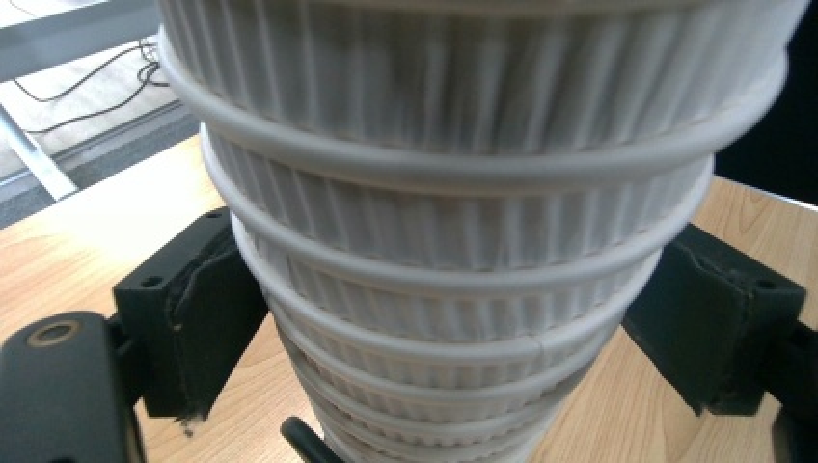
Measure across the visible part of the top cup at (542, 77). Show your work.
True span ≈ 5.5 cm
Endpoints: (195, 77), (763, 77)
Span in the image = 763 − 195 = 568 px
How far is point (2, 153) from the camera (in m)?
1.429
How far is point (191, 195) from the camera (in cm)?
38.5
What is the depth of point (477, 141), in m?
0.037
